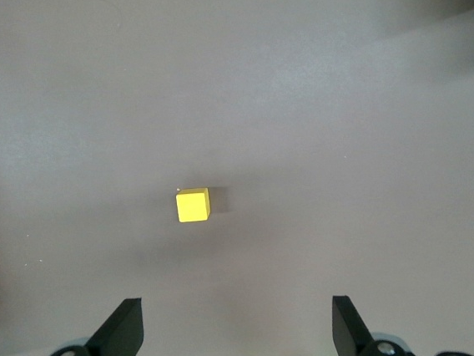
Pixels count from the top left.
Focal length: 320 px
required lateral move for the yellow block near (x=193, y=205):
Left
